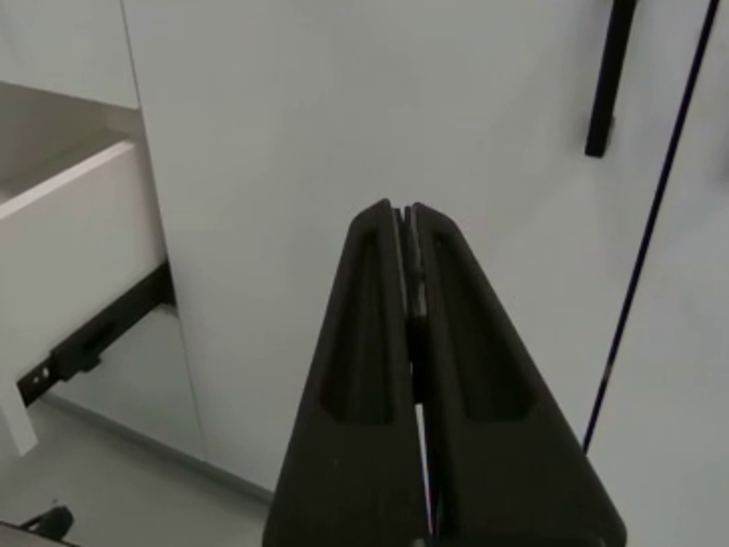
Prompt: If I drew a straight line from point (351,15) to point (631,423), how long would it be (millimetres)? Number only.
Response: 386

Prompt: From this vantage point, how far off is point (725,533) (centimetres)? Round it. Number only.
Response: 57

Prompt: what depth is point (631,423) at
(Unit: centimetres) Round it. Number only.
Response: 54

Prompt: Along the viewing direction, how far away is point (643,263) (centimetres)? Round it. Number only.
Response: 46

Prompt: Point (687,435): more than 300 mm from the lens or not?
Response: Yep

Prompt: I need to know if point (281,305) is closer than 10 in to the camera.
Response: Nope

